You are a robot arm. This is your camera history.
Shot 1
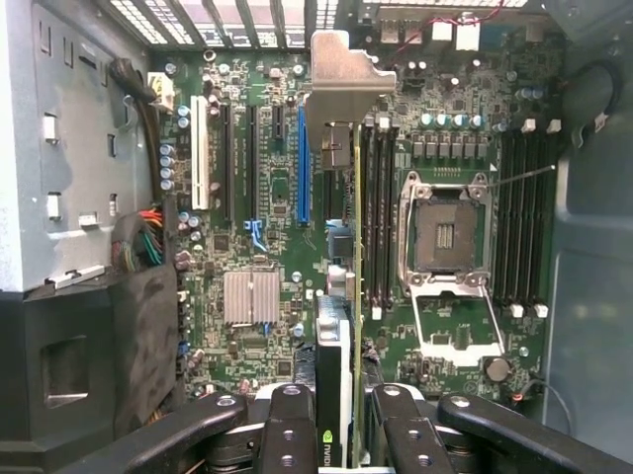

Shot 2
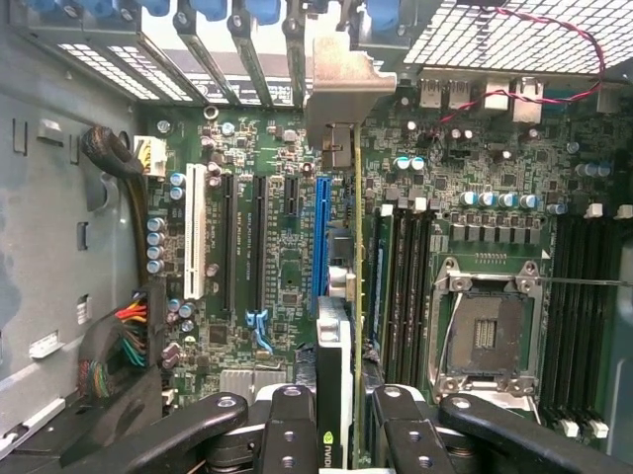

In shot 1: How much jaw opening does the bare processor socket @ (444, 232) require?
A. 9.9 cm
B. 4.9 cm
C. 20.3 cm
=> B
